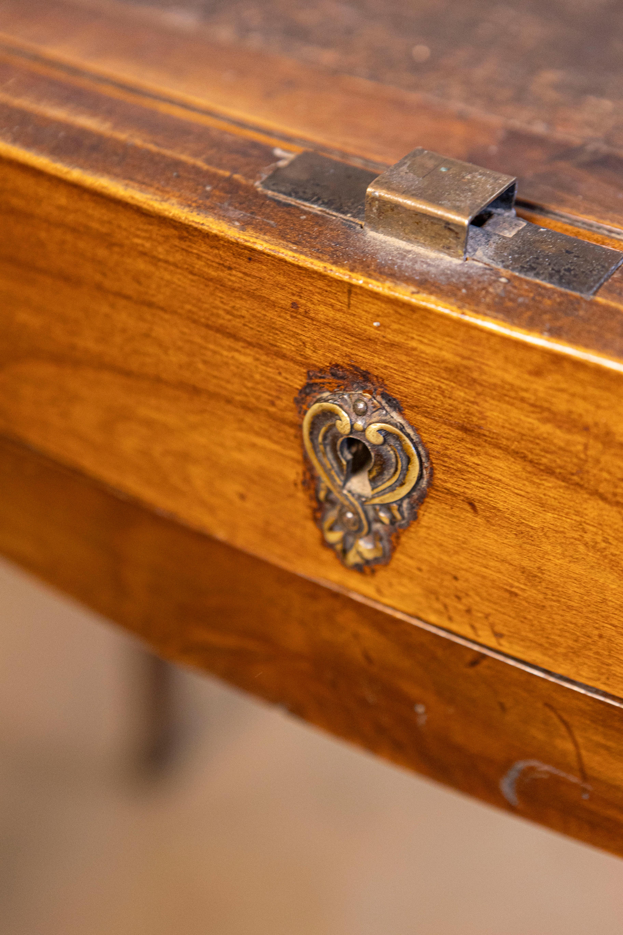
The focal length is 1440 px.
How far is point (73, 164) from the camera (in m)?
0.337
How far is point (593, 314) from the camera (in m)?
0.296
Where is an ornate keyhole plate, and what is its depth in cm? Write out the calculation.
Position in the image: (364, 473)
Edges: (351, 391), (375, 563)
Size in the image = sqrt((375 - 351)**2 + (563 - 391)**2) = 174 px
Real size ~ 4.0 cm
Depth = focal length * real size / size in the image = 1440 * 4.0 / 174 = 33.1 cm
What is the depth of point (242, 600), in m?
0.390
